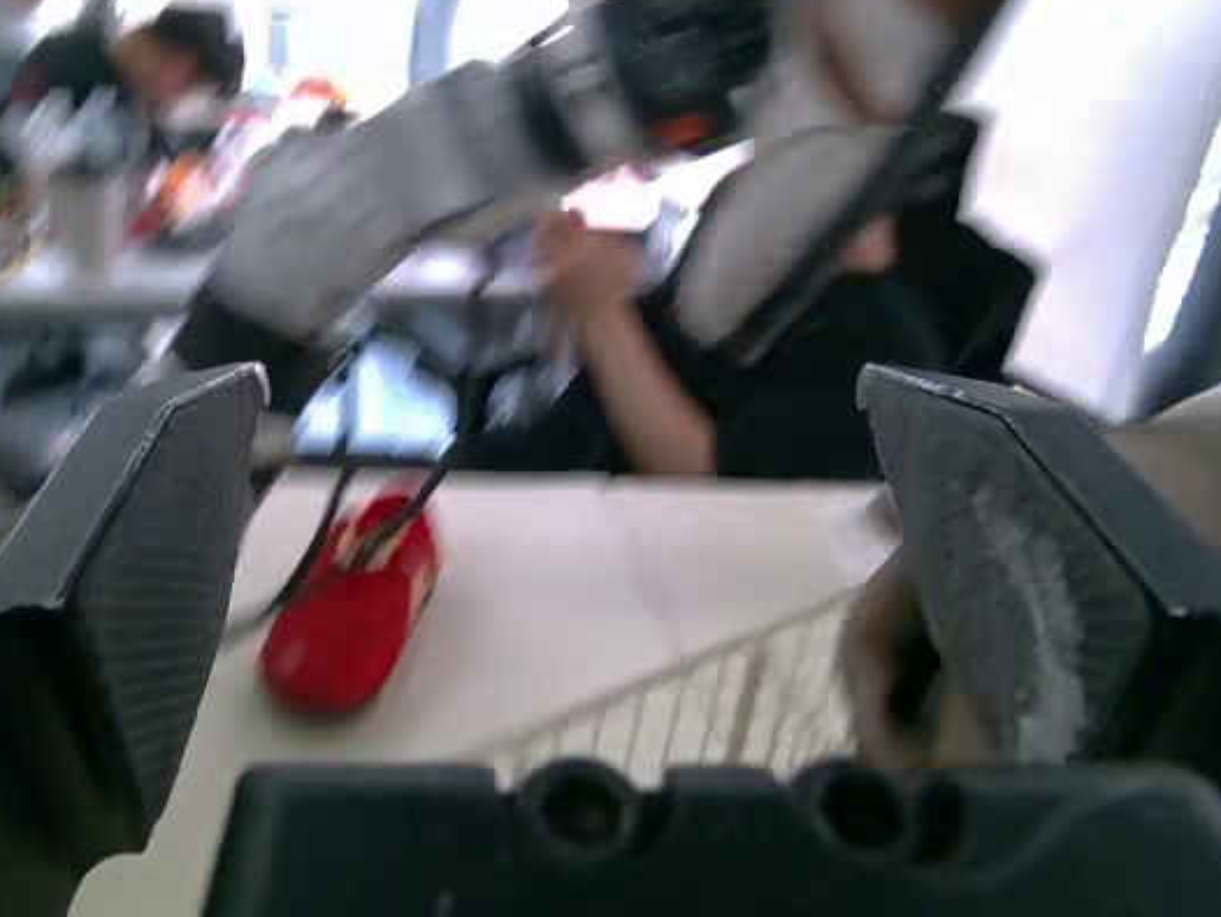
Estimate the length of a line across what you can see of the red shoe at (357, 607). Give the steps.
Actual size ≈ 13.7 cm
Edges: (295, 706), (416, 516)
Size in the image = √((416 − 295)² + (706 − 516)²) = 225 px
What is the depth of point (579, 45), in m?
0.277
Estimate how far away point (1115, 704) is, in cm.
6.3
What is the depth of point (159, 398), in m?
0.083
